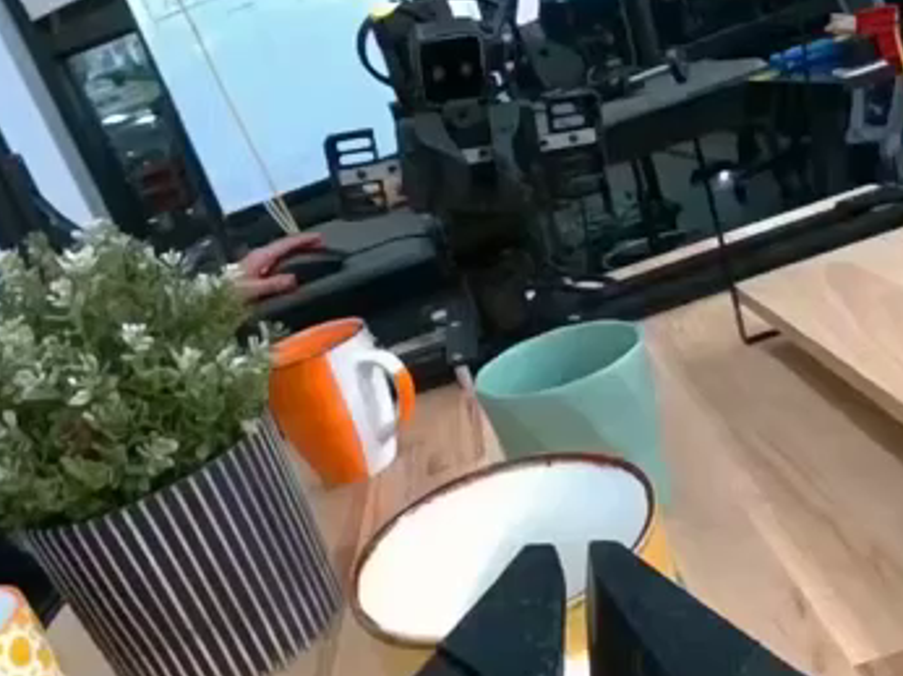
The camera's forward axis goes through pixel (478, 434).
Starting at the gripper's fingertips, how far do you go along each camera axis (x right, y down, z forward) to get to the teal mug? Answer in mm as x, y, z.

(22, -37, 279)

